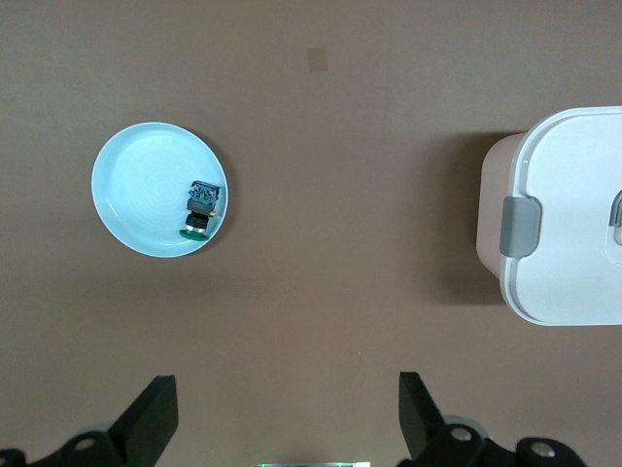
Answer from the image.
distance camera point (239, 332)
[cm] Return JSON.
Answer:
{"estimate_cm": 58.1}
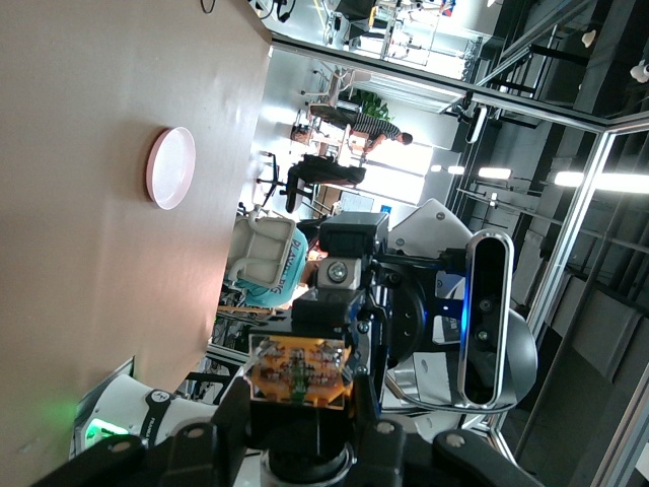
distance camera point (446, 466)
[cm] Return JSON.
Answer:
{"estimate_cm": 10.2}
